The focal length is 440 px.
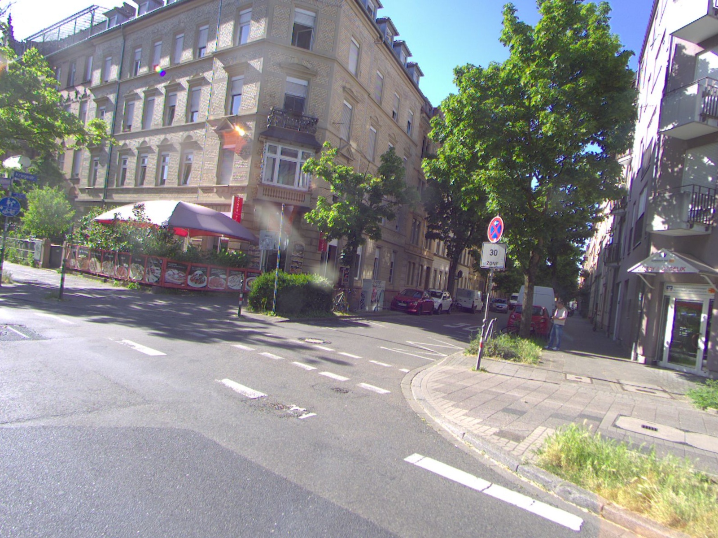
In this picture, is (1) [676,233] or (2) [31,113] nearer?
(1) [676,233]

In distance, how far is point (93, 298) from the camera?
13198 millimetres

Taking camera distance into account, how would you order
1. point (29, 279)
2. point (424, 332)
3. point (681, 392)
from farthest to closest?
point (29, 279), point (424, 332), point (681, 392)

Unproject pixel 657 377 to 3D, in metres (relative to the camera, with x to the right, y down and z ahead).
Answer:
(7.41, 2.58, 10.65)

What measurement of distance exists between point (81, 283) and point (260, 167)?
9.41 meters

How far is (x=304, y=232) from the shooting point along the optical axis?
75.8 ft

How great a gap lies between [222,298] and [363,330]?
697 cm

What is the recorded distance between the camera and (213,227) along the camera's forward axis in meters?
19.7

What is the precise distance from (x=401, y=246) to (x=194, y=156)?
16.1 metres

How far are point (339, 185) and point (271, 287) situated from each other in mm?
6545

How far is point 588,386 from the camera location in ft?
27.5

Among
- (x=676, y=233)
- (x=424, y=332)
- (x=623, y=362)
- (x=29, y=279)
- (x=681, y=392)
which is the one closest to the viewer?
(x=681, y=392)

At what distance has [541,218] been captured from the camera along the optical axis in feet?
40.0

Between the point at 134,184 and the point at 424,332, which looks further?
the point at 134,184

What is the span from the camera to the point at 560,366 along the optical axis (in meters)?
10.7

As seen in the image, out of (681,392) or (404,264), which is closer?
(681,392)

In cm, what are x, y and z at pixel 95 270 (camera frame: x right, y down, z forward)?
(-1087, 5, 1876)

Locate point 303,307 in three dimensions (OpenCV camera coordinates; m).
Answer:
(-1.86, 1.25, 15.00)

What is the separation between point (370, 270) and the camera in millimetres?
30266

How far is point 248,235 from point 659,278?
53.8 feet

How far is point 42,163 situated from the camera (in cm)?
3127

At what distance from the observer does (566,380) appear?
8.82 meters

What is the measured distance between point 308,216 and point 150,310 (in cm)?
874
